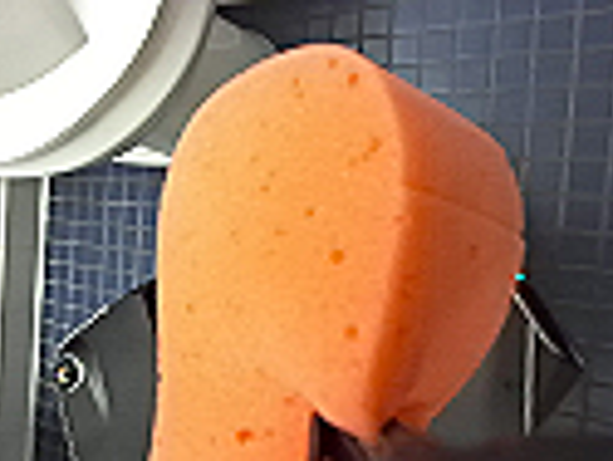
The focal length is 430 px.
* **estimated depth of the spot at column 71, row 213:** 101 cm.
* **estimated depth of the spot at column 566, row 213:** 65 cm.
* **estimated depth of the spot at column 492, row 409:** 41 cm.
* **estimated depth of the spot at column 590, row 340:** 64 cm.
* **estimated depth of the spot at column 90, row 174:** 98 cm.
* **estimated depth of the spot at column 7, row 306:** 101 cm.
